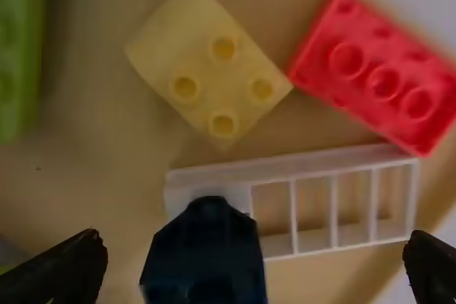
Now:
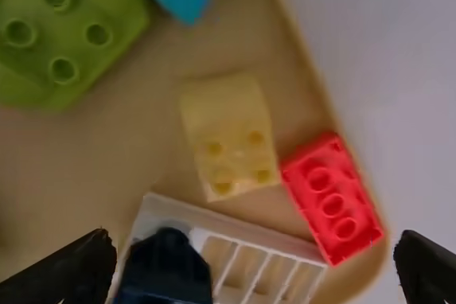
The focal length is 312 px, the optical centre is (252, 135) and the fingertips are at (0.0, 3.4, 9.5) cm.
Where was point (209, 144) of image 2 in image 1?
[181, 86]
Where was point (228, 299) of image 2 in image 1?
[315, 244]
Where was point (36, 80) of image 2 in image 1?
out of view
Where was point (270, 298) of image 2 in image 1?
[364, 223]
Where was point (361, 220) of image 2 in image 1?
[434, 83]
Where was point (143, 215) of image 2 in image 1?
[170, 197]
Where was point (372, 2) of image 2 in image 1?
out of view
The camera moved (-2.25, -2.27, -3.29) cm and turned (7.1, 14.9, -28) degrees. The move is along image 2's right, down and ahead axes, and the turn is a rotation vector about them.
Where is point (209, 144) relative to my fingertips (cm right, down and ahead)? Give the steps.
Match in image 1: (181, 86)
Lens distortion: small
Corrected for the turn = (181, 86) rotated by (-7.1, -14.9, 28) degrees = (119, 71)
Disparity in x = 119 − 209 = -90 px
Pixels from centre = 119 − 252 = -133 px
Depth = (focal length × move right − pixels from centre × move ahead) ÷ disparity = (312 × (-2.25) − (-133) × (-3.29)) ÷ (-90) = (-702 − 437.57) ÷ (-90) = -1139.57 ÷ (-90) = 12.7 cm
Right of the camera = (x − centre x) × depth ÷ focal length = (209 − 252) × 12.7 ÷ 312 = -1.8 cm
Down from the camera = (y − centre y) × depth ÷ focal length = (144 − 135) × 12.7 ÷ 312 = 0.4 cm
Offset = (right, down, depth) − fingertips = (-1.8, 0.4, 12.7) − (0.0, 3.4, 9.5) = (-1.8, -3.0, 3.2) cm
Between the fingers? no
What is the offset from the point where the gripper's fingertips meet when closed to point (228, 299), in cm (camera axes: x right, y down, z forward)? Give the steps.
Match in image 1: (315, 244)
Lens distortion: small
Corrected for the turn = (315, 244) rotated by (-7.1, -14.9, 28) degrees = (166, 287)
Disparity in x = 166 − 228 = -62 px
Pixels from centre = 166 − 252 = -86 px
Depth = (focal length × move right − pixels from centre × move ahead) ÷ disparity = (312 × (-2.25) − (-86) × (-3.29)) ÷ (-62) = (-702 − 282.94) ÷ (-62) = -984.94 ÷ (-62) = 15.9 cm
Right of the camera = (x − centre x) × depth ÷ focal length = (228 − 252) × 15.9 ÷ 312 = -1.2 cm
Down from the camera = (y − centre y) × depth ÷ focal length = (299 − 135) × 15.9 ÷ 312 = 8.4 cm
Offset = (right, down, depth) − fingertips = (-1.2, 8.4, 15.9) − (0.0, 3.4, 9.5) = (-1.2, 5.0, 6.4) cm
Between the fingers? no
